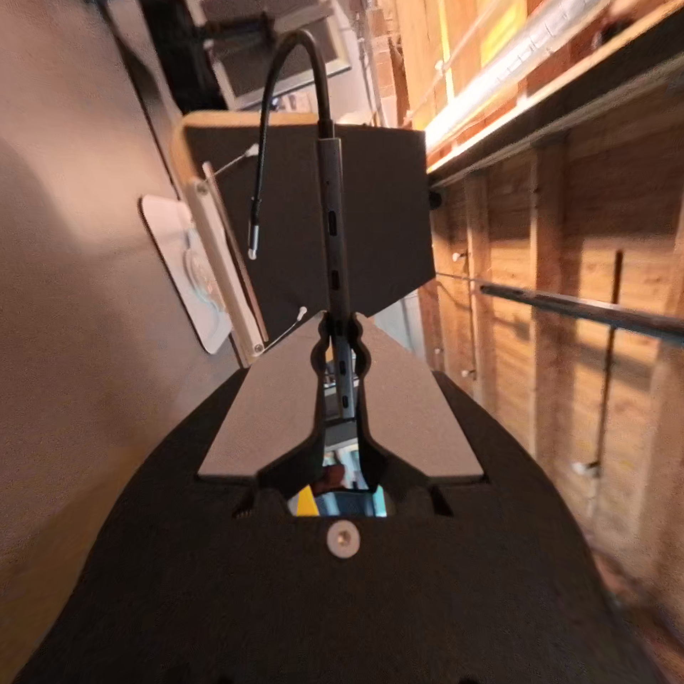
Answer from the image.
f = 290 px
Q1. the depth at the point at (641, 434)?
A1. About 2.65 m.

Q2. nearer the camera? the point at (15, 666) or the point at (275, 365)
A2. The point at (275, 365).

Q3. Which lies at the greater depth: the point at (603, 21) or the point at (656, 637)?
A3. The point at (656, 637).

Q4. Which is nearer to us in this shot, the point at (594, 64) or the point at (559, 368)?
A4. The point at (594, 64).

Q5. In the actual world, the point at (559, 368) is how far from the point at (15, 666)?
A5. About 4.27 m.

